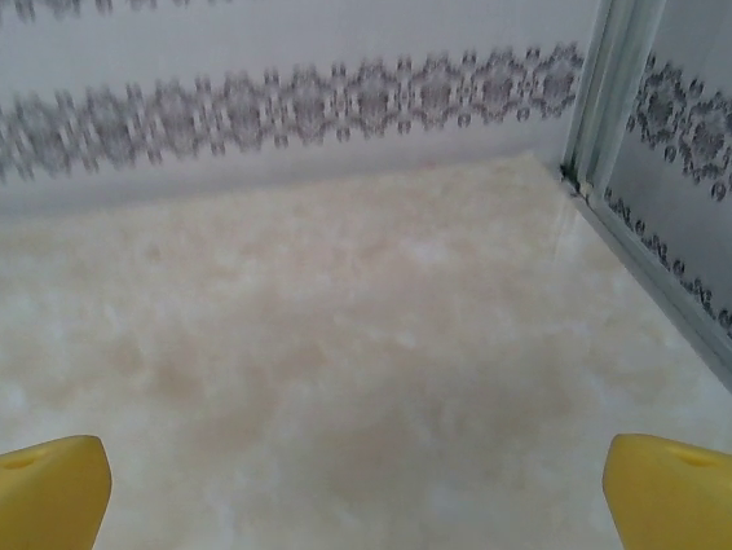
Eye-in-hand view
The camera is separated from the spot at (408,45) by 443 mm.
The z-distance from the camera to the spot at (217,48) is 420 mm.
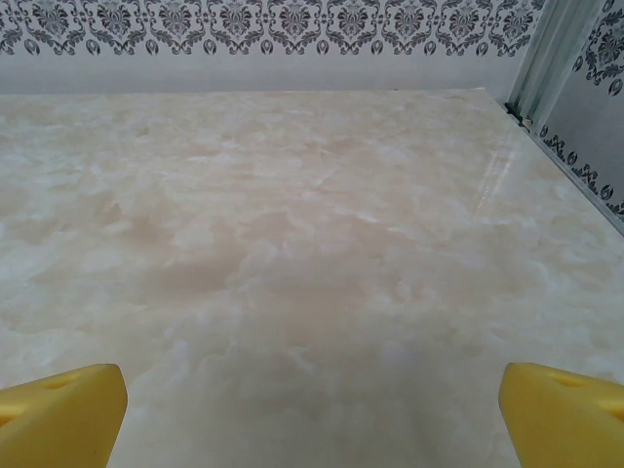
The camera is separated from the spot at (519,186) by 313 mm.
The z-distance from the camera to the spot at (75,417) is 75 mm.
